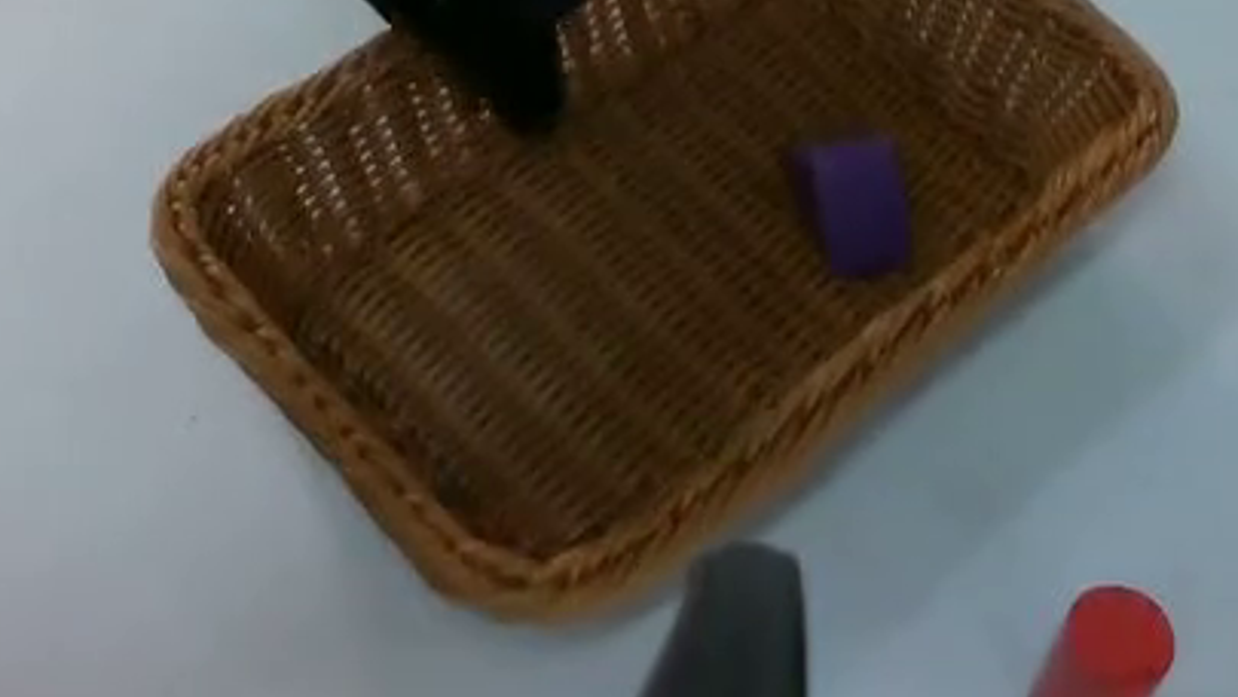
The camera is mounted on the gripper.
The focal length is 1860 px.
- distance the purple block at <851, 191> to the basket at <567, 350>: 108 millimeters
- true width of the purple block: 35 millimeters
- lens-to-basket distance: 602 millimeters
